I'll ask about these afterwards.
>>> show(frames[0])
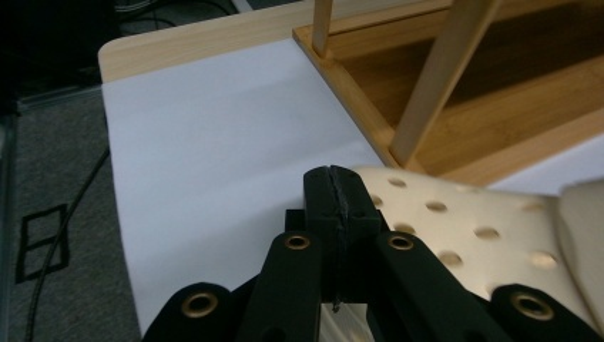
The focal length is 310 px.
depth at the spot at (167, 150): 242 millimetres
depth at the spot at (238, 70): 293 millimetres
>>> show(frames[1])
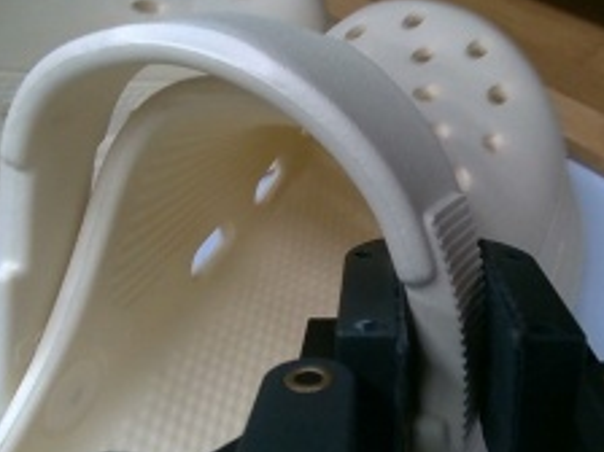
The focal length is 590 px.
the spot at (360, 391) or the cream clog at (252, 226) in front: the spot at (360, 391)
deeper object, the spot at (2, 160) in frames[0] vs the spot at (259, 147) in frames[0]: the spot at (2, 160) in frames[0]
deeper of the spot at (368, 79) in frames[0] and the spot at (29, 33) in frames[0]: the spot at (29, 33) in frames[0]
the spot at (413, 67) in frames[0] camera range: 299 millimetres
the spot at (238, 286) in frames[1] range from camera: 192 millimetres
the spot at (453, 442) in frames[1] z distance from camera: 80 millimetres
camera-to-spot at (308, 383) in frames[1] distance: 69 millimetres
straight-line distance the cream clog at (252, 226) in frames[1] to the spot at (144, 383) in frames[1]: 58 millimetres
